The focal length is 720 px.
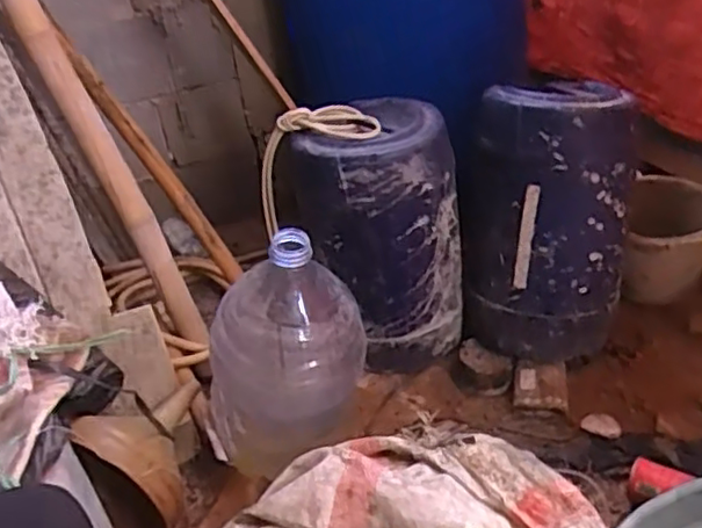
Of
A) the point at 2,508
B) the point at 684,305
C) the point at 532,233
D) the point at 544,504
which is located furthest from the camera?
the point at 684,305

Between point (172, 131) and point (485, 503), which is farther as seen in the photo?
point (172, 131)

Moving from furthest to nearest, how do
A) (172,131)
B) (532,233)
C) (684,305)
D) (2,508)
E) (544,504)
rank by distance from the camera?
(172,131) > (684,305) > (532,233) > (544,504) > (2,508)

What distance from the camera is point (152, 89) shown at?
1954 mm

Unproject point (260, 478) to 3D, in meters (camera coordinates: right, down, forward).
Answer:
(-0.153, 0.364, 1.259)

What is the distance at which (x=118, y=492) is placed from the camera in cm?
122.7

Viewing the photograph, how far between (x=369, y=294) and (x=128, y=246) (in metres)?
0.787

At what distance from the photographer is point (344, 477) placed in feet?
3.086

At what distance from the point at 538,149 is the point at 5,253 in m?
0.952

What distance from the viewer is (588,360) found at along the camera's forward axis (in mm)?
1474

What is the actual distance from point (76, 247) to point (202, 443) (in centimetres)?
42.3

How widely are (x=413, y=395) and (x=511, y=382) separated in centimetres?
19.4

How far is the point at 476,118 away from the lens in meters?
1.305

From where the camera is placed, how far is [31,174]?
1265 millimetres

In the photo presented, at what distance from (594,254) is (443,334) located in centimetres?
34.1

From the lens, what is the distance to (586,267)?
4.328 ft

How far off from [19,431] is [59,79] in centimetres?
69.4

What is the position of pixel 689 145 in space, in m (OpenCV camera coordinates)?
(0.871, -0.304, 1.794)

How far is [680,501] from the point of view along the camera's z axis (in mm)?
909

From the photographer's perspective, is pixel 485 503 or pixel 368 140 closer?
pixel 485 503

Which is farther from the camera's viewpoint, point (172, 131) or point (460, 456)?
point (172, 131)

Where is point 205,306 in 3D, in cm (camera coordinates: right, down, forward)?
(-36.0, 10.5, 182.1)

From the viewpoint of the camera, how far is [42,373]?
985 millimetres
